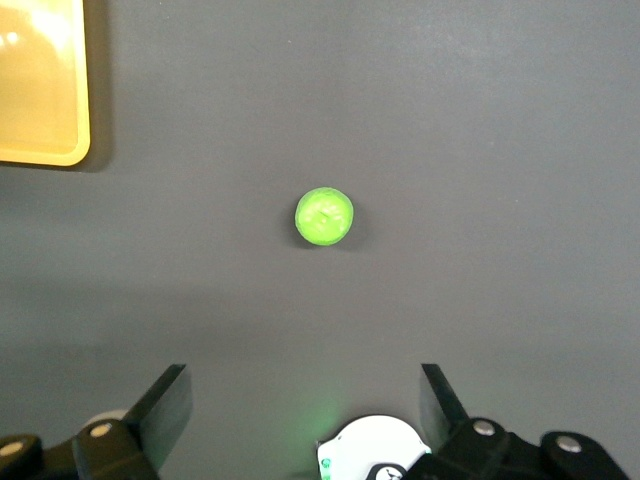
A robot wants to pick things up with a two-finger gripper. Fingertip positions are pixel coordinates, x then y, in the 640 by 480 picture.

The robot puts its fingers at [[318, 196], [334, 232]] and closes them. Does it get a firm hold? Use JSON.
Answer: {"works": false, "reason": "too_narrow"}

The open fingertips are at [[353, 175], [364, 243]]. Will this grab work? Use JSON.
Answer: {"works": false, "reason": "slips"}

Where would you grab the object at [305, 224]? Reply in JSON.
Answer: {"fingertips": [[289, 215], [360, 214]]}

